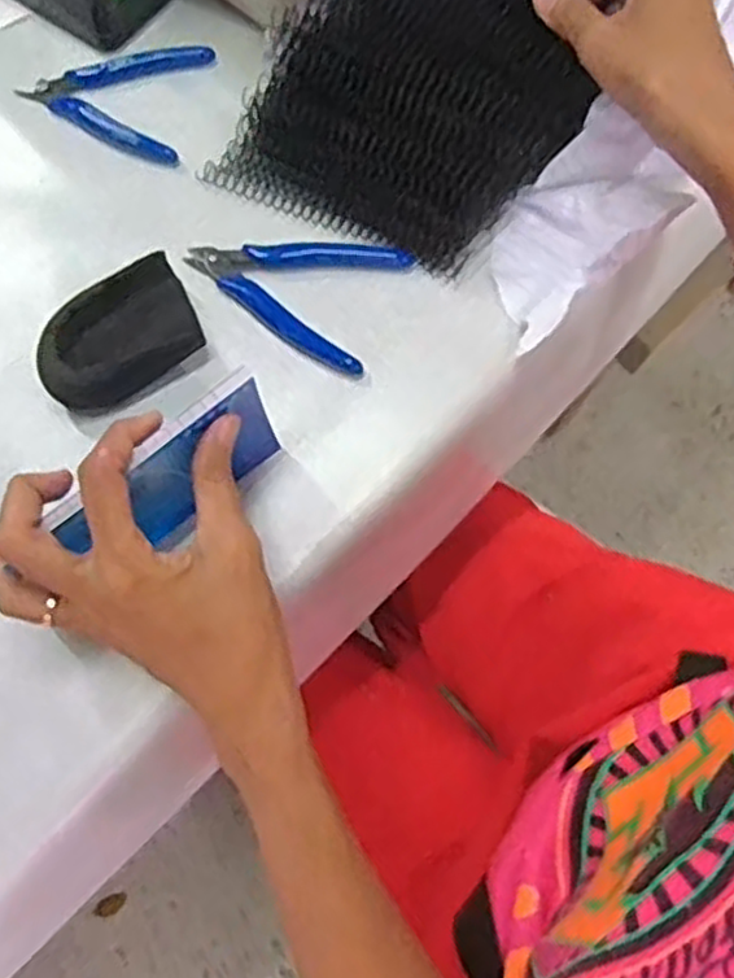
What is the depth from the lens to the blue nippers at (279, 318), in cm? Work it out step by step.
Edge pixels: (185, 256), (414, 266)
Real size parallel to the image plane ≈ 12.9 cm
Apparent size = √((414 - 185)² + (266 - 256)²) = 229 px
Focal length ≈ 870 px
Depth = focal length · real size / apparent size = 870 · 12.9 / 229 = 49.0 cm
